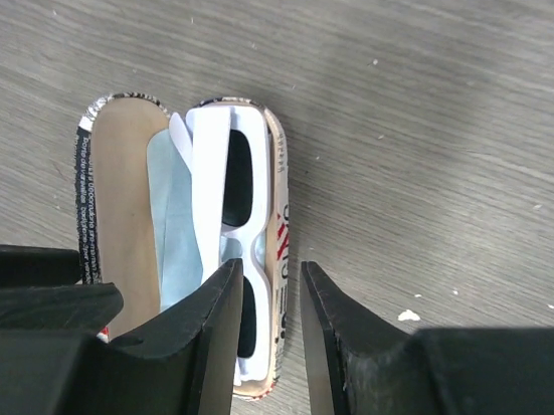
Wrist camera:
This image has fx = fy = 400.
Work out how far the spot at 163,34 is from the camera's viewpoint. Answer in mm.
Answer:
212 mm
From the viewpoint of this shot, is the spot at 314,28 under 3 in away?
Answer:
nope
